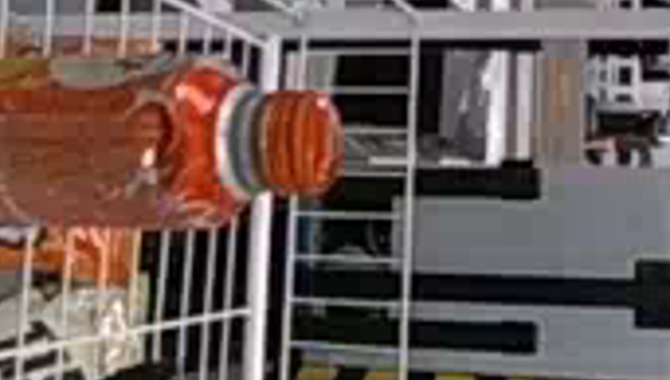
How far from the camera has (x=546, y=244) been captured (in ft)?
6.637

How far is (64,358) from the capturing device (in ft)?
1.901

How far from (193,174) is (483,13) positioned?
273mm

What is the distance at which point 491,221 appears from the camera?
6.842 ft

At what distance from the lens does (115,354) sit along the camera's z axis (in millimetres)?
607

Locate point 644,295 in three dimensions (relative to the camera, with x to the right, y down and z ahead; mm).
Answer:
(492, 171, 1297)

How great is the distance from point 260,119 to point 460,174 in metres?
1.427

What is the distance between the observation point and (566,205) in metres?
2.016

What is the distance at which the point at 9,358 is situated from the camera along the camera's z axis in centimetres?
55.2

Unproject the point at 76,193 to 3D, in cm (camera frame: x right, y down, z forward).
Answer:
(-8.6, 0.1, 31.7)

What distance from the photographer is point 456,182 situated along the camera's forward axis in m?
1.701

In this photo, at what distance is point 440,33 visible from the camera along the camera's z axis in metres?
0.527

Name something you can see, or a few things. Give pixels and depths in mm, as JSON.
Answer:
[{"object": "orange bottle", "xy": [107, 142], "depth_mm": 307}]
